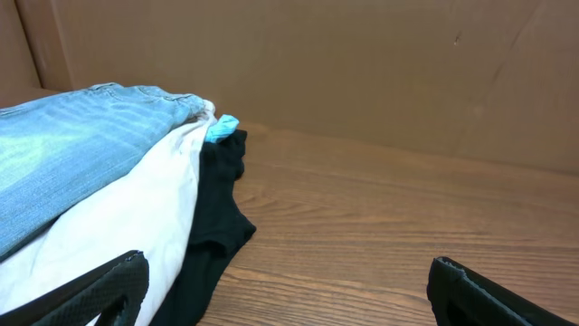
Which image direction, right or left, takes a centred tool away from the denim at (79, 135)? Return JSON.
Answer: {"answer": "right"}
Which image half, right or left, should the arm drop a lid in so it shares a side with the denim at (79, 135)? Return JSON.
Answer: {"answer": "left"}
